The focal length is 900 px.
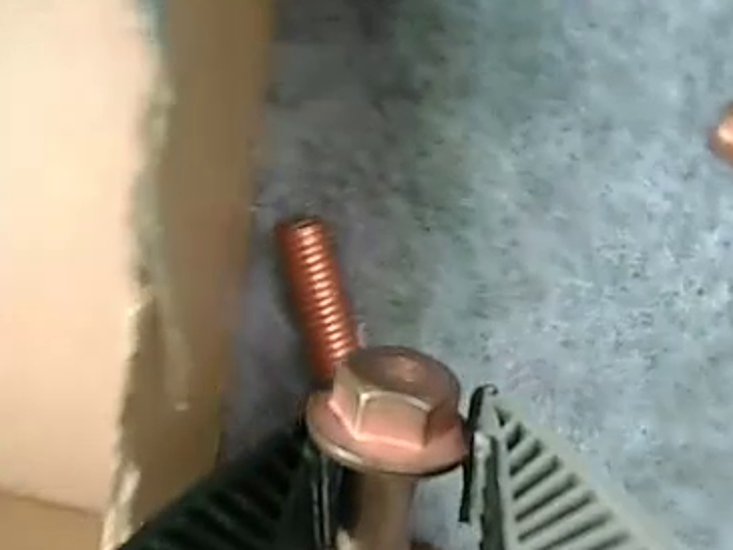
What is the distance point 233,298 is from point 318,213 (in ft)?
0.068

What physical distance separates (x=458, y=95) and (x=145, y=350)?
6.5 cm

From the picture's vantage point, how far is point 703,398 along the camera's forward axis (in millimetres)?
150

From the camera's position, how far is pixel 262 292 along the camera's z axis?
0.165 m

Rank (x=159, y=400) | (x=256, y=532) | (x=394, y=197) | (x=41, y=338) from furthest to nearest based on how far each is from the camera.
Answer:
1. (x=41, y=338)
2. (x=394, y=197)
3. (x=159, y=400)
4. (x=256, y=532)

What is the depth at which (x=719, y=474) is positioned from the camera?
152 mm

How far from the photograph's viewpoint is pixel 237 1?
13.0 centimetres

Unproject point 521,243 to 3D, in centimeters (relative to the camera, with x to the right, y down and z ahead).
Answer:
(2.6, -0.5, 15.1)

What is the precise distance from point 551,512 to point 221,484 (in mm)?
39

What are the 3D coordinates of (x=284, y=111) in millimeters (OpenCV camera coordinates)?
(-14, -28, 155)

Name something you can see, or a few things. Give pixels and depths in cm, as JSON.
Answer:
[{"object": "copper hex-head bolt", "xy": [368, 538], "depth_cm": 12.1}]

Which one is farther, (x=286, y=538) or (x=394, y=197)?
(x=394, y=197)

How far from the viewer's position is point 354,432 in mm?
116

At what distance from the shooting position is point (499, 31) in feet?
0.469

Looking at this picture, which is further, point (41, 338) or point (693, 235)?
point (41, 338)

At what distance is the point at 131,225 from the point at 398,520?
0.052 meters

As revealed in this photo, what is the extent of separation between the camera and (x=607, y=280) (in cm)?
14.9

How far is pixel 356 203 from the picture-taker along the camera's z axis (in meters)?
0.156
